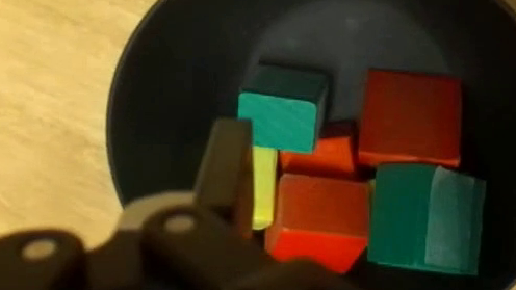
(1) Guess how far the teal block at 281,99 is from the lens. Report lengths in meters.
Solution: roughly 0.303 m
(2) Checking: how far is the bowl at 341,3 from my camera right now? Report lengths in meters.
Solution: roughly 0.322 m
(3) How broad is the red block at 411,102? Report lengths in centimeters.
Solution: roughly 4.0 cm
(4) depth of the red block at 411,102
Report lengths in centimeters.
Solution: roughly 31.5 cm
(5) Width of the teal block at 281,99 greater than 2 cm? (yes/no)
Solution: yes
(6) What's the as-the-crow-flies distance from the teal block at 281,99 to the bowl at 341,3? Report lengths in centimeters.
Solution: roughly 5.1 cm
